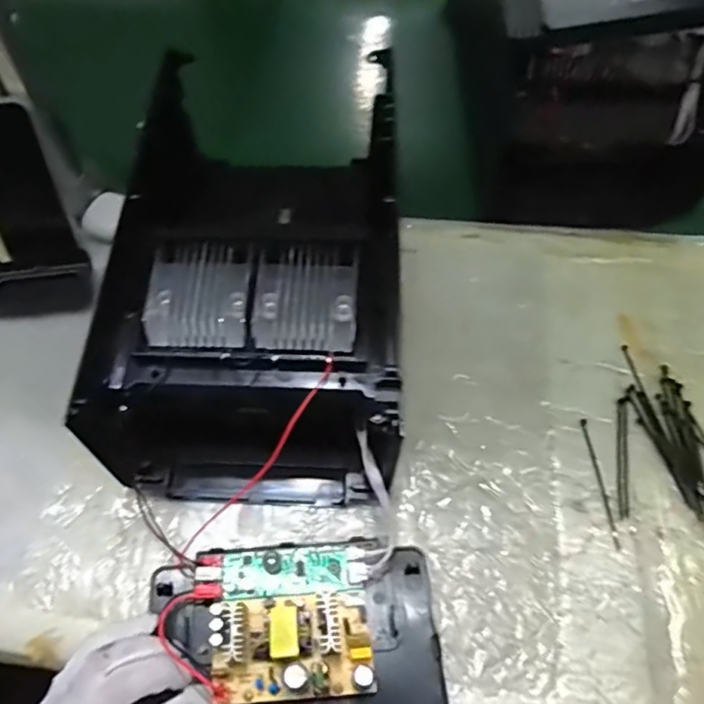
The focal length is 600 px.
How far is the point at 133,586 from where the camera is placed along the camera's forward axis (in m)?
0.409

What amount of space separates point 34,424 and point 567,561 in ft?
1.392

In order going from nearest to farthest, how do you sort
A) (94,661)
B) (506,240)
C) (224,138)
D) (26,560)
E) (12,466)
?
1. (94,661)
2. (26,560)
3. (12,466)
4. (506,240)
5. (224,138)

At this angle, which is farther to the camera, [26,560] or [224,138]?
[224,138]

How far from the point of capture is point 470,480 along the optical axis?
1.502 feet

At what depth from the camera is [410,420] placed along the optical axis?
48.4cm

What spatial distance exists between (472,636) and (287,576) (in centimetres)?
12.9

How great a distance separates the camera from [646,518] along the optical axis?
0.439 m

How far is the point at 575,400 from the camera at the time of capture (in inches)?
19.24

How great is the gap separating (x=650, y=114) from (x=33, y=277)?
57.6 centimetres

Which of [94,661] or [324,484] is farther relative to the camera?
[324,484]

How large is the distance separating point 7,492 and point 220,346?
216 millimetres

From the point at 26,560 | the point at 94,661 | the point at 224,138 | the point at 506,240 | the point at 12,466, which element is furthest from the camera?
the point at 224,138

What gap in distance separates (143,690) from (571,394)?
14.69 inches

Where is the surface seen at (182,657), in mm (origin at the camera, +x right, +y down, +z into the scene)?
(-107, 194, 368)

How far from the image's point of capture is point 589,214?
611 mm

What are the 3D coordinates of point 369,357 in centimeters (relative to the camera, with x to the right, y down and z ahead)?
(1.1, 0.4, 39.5)

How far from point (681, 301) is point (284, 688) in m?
0.444

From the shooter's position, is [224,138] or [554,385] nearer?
[554,385]

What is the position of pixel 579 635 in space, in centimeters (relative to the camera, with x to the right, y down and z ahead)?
(14.9, 18.7, 39.9)

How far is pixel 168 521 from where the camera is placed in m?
0.437

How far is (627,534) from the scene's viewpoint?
1.421 ft

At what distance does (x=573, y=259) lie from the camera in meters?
0.566
